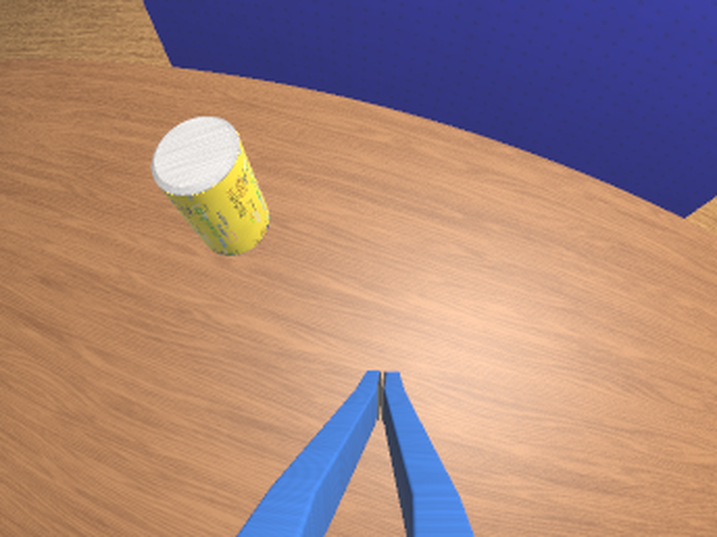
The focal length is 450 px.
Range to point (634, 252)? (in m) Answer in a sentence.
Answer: The depth of point (634, 252) is 0.39 meters.
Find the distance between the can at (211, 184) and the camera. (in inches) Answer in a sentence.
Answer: The can at (211, 184) has a depth from the camera of 11 inches.
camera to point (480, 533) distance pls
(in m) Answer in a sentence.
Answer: Seen from the camera, point (480, 533) lies at a depth of 0.31 meters.
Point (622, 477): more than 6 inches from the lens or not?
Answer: yep
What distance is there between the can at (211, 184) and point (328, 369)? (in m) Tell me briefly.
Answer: Straight-line distance, the can at (211, 184) to point (328, 369): 0.17 meters.
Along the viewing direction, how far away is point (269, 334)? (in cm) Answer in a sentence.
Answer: From where the picture was taken, point (269, 334) is about 37 centimeters away.
